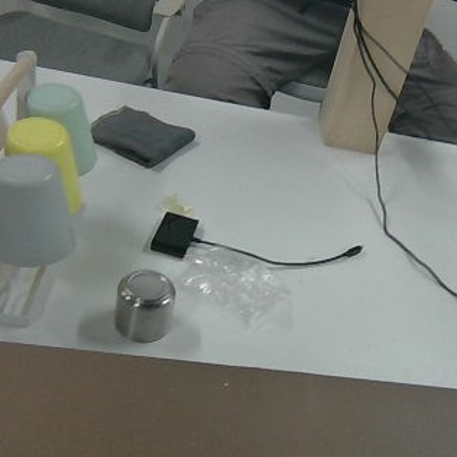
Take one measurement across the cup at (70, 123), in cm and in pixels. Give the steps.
Actual size ≈ 9.4 cm
Endpoints: (38, 86), (95, 153)
Size in the image = √((95 - 38)² + (153 - 86)²) = 88 px
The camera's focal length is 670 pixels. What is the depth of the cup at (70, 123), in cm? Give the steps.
Depth = focal length · actual size / size in the image = 670 · 9.4 / 88 = 71.6 cm
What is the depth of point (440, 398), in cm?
57.4
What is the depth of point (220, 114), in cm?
112.1
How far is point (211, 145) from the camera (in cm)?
103.6
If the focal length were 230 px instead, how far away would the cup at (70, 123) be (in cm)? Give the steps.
Depth = focal length · actual size / size in the image = 230 · 9.4 / 88 = 24.6 cm
